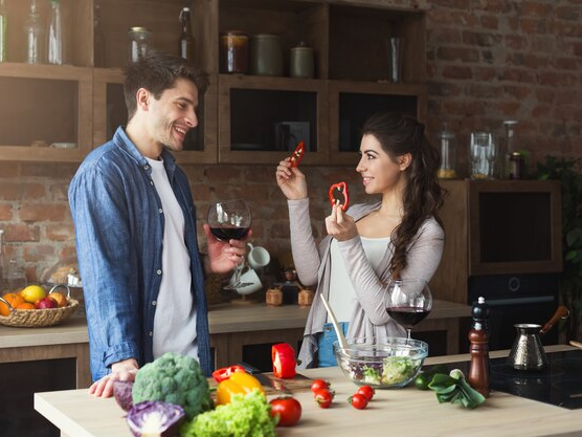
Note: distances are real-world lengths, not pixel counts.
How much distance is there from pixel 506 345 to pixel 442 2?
1.97 metres

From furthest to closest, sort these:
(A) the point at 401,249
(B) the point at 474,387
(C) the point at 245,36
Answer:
(C) the point at 245,36 > (A) the point at 401,249 > (B) the point at 474,387

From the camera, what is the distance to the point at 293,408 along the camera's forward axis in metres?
1.95

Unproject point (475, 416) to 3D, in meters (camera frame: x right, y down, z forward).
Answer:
(0.44, 0.47, 2.10)

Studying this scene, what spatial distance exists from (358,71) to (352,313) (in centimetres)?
202

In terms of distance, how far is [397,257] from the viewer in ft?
10.4

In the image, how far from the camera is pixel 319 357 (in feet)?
10.9

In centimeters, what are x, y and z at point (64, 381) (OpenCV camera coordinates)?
(-89, 64, 349)

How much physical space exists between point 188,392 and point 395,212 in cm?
175

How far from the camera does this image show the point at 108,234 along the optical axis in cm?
263

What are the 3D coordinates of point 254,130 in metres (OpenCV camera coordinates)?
(-0.17, -0.42, 4.29)

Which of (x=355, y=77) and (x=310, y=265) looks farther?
(x=355, y=77)

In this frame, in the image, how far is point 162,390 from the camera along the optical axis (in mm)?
1814

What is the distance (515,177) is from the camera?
4.78m

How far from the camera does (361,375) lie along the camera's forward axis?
234 cm

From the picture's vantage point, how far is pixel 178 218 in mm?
2968

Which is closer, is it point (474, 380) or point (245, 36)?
point (474, 380)

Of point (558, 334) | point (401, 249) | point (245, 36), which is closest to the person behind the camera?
point (401, 249)

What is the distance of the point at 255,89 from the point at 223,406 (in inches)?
103

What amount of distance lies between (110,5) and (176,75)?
1.53 metres

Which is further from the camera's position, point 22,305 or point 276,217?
point 276,217

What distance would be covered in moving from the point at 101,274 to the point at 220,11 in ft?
7.51

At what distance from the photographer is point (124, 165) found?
2.82 meters
